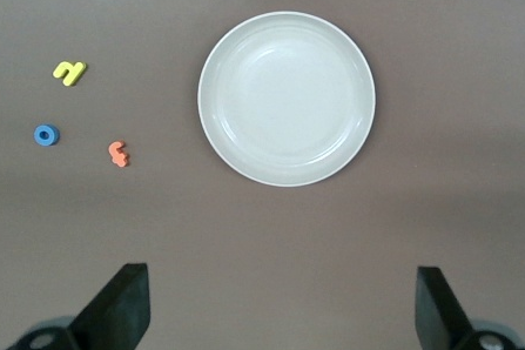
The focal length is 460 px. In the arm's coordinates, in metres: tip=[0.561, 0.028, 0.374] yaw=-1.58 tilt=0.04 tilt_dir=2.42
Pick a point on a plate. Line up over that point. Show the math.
Plate: pixel (285, 85)
Spot straight below the gripper: (311, 116)
Offset right in the picture ≈ -0.028 m
Offset up in the picture ≈ 0.038 m
Picture right, in the arm's axes = (cos(yaw), sin(yaw)) = (cos(-1.58), sin(-1.58)) = (-0.009, -1.000)
Picture up, in the arm's axes = (-sin(yaw), cos(yaw)) = (1.000, -0.009)
Move = offset right * picture right + offset up * picture up = -0.028 * (-0.009, -1.000) + 0.038 * (1.000, -0.009) = (0.038, 0.028) m
New position = tip + move = (0.561, 0.028) + (0.038, 0.028) = (0.599, 0.056) m
Distance to move = sqrt(0.038^2 + 0.028^2) = 0.047 m
Lined up to begin with (within 0.02 m)? 0.047 >= 0.02, so no
